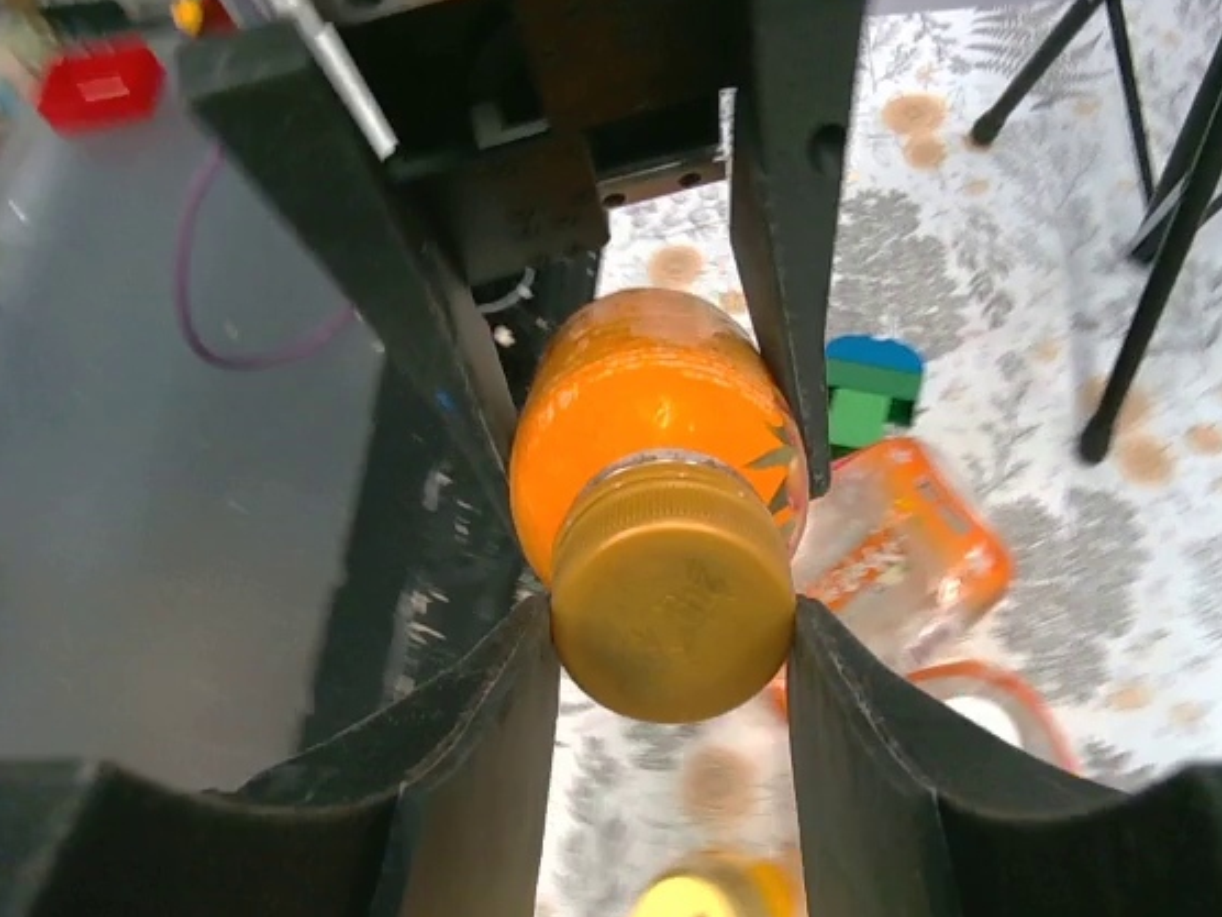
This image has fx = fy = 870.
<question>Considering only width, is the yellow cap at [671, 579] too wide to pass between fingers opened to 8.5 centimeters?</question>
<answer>No.</answer>
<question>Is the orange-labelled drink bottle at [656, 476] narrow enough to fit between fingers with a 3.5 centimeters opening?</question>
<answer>No.</answer>
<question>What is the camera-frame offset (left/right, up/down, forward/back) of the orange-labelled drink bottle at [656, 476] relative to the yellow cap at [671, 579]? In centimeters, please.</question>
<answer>Left by 0.2 centimeters, up by 1.6 centimeters, forward by 0.6 centimeters.</answer>
